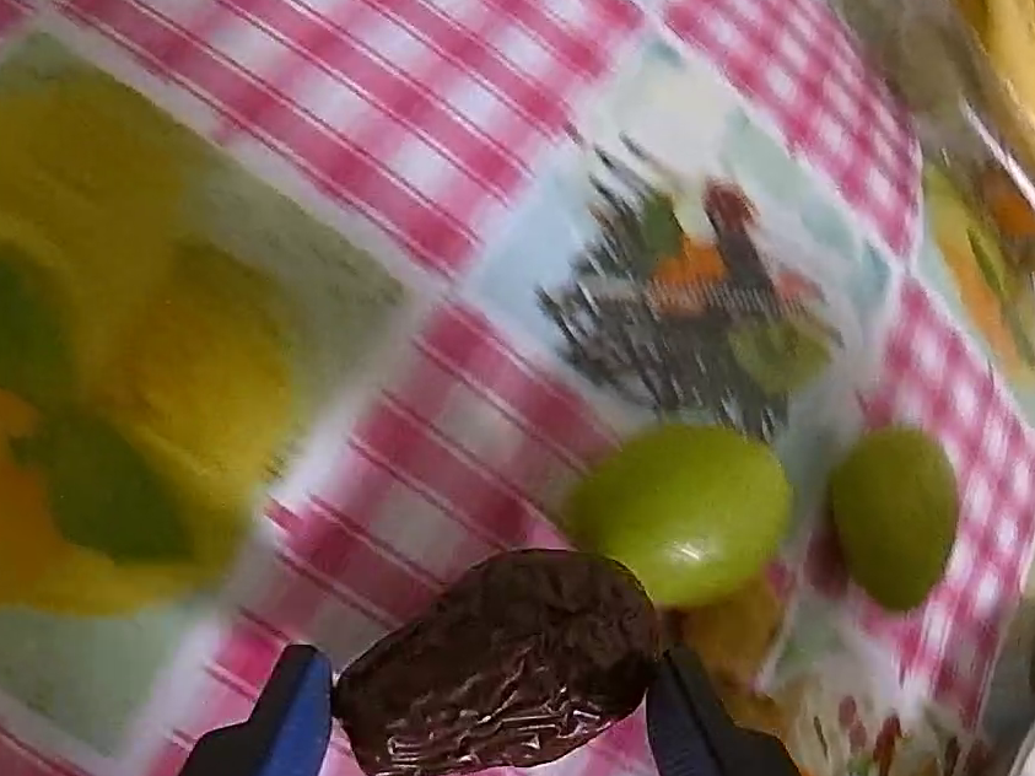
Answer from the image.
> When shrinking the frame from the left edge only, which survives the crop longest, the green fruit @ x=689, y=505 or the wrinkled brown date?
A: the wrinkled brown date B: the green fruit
B
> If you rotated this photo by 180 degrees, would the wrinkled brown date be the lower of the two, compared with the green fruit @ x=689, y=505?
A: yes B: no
B
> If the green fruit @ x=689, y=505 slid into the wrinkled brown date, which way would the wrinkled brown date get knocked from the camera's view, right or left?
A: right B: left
B
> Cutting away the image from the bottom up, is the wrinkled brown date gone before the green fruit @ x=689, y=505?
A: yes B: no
A
